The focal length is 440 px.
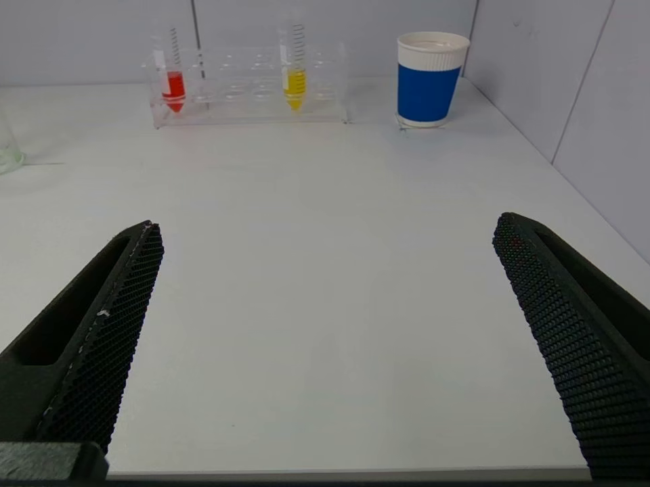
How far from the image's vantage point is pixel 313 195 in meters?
0.411

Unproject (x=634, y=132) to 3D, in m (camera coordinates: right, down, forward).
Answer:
(0.237, -0.086, 0.355)

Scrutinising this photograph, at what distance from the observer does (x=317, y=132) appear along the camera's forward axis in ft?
1.710

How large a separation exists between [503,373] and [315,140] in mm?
332

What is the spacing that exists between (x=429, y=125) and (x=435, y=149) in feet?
0.181

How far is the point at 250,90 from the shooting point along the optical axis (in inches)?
22.37

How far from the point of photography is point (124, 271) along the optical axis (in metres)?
0.098

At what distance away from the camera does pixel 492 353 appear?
0.271 m

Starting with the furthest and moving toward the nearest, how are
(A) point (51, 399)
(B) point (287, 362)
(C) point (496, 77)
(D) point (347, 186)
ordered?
(C) point (496, 77) > (D) point (347, 186) > (B) point (287, 362) > (A) point (51, 399)

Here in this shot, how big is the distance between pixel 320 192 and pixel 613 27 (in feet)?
0.895

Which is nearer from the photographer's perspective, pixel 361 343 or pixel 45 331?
pixel 45 331

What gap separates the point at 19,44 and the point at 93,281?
2.402 ft

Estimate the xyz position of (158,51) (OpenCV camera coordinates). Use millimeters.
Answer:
(-188, -216, 484)

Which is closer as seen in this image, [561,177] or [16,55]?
[561,177]

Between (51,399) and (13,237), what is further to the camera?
(13,237)

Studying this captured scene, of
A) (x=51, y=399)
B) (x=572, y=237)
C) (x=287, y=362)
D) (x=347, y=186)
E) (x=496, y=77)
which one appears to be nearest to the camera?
(x=51, y=399)

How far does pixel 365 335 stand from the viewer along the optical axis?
0.280 m

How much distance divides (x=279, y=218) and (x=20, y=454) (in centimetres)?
32.7

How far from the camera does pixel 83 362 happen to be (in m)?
0.076

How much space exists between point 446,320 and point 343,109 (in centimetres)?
33.8

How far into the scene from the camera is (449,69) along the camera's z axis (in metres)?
0.486

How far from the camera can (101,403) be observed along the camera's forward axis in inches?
3.22

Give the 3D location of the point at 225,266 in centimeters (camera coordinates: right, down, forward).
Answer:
(-7.5, 1.8, 32.8)
